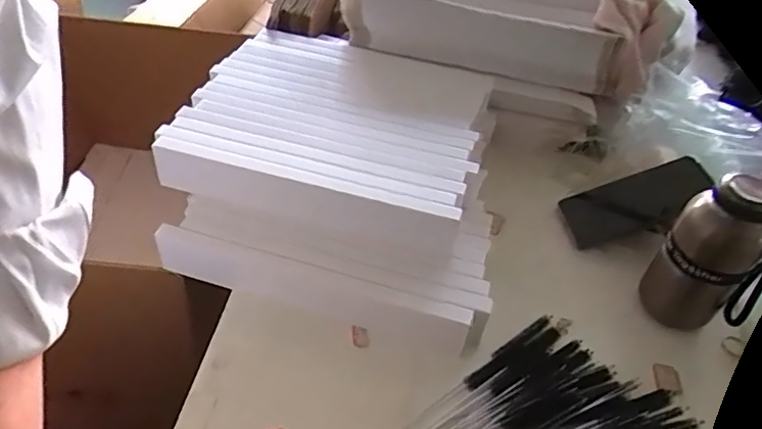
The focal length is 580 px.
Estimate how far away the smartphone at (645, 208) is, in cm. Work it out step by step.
Edges: (570, 231), (714, 180)
Physical span across the line of sight ≈ 17.1 cm
Span in pixels = sqrt((714 - 570)^2 + (231 - 180)^2) = 153 px
Distance from the camera = focal length * physical span / span in pixels = 580 * 17.1 / 153 = 64.8 cm
